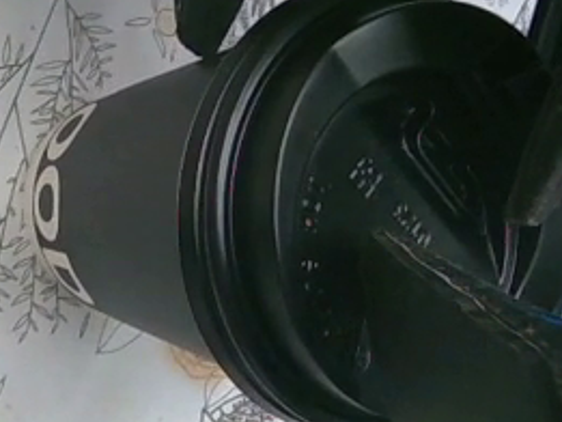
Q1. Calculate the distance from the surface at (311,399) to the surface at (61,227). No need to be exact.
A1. 8 cm

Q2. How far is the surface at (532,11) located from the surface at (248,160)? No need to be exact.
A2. 29 cm

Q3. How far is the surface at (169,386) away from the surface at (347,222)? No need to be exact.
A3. 14 cm

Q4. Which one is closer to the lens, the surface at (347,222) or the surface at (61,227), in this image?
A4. The surface at (347,222)

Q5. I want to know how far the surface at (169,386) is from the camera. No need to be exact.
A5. 27 cm

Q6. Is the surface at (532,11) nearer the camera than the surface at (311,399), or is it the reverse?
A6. The surface at (311,399)

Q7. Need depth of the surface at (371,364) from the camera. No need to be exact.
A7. 16 cm

